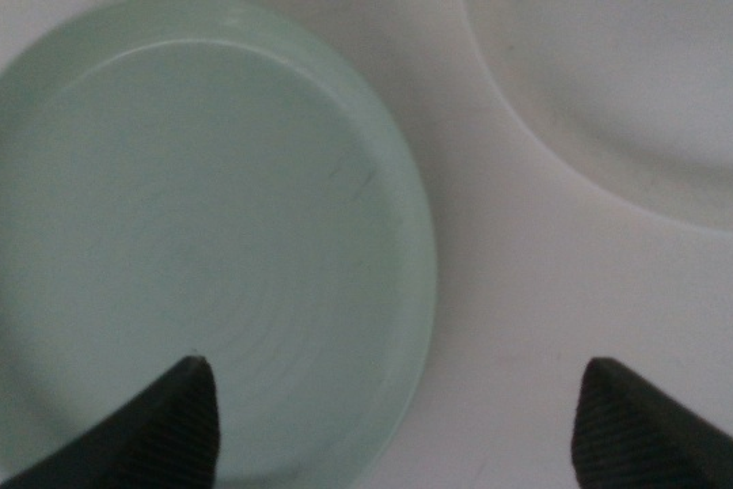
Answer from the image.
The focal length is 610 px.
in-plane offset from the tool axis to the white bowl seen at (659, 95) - Right: 3 inches; up: 2 inches.
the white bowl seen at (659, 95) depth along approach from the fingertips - 4 inches.
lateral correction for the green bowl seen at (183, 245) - Left.
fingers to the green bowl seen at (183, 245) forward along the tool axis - 4 inches.
